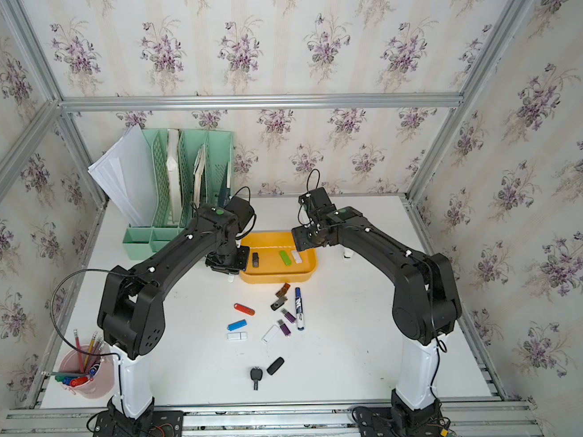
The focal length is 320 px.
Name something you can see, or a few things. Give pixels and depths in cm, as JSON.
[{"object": "blue usb drive", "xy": [241, 324], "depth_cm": 91.2}, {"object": "black oval usb drive", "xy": [279, 361], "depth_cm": 84.6}, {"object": "white book in organizer", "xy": [173, 165], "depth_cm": 94.5}, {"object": "red usb drive", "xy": [242, 308], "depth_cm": 94.5}, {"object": "white paper stack", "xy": [127, 170], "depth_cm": 96.0}, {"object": "small white usb drive", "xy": [231, 336], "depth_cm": 88.2}]
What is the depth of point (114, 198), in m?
0.962
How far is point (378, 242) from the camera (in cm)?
60.5
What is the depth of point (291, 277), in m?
1.014
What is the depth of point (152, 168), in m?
1.035
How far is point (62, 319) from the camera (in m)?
0.966
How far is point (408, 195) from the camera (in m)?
1.269
